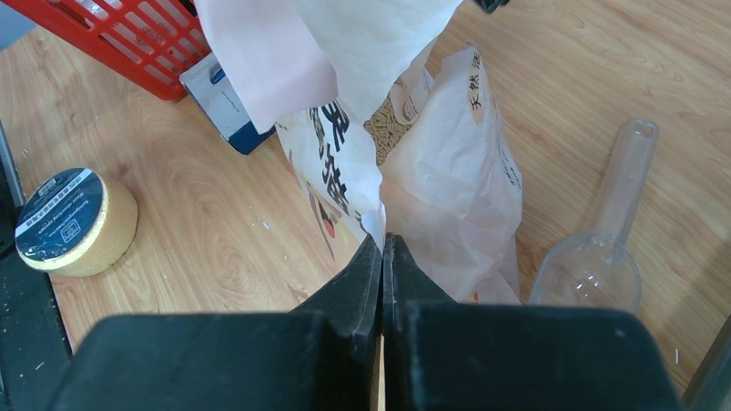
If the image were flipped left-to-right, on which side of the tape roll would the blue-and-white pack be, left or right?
Left.

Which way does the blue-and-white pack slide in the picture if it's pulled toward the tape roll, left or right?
Left.

